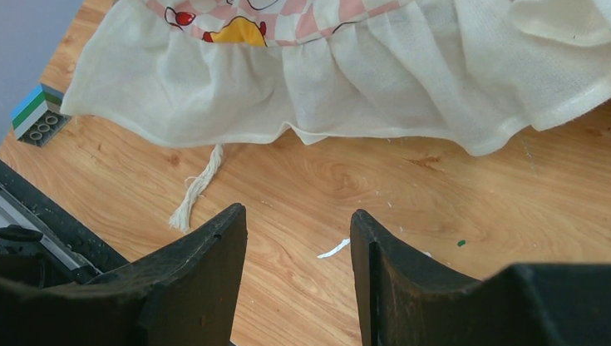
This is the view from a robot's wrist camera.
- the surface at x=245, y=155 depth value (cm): 35.3
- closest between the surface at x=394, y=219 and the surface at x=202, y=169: surface at x=394, y=219
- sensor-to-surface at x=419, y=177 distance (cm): 27.8
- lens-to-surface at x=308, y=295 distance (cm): 28.8
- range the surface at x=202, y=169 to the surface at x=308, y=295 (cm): 17.1
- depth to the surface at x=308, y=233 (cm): 30.3
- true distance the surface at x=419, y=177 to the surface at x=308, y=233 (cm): 10.2
